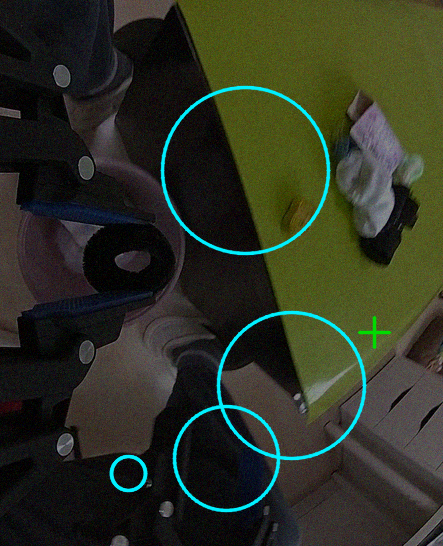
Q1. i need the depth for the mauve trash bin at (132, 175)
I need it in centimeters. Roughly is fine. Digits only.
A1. 34

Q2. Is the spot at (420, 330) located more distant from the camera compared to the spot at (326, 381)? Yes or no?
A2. Yes

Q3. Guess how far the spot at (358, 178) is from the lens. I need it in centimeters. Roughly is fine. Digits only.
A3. 22

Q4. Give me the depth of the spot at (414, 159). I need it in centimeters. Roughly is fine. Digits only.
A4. 23

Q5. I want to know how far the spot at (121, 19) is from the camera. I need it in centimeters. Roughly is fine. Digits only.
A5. 42

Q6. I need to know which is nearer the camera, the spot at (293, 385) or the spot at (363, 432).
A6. spot at (293, 385)

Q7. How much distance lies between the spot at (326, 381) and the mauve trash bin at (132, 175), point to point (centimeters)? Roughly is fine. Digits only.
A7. 33

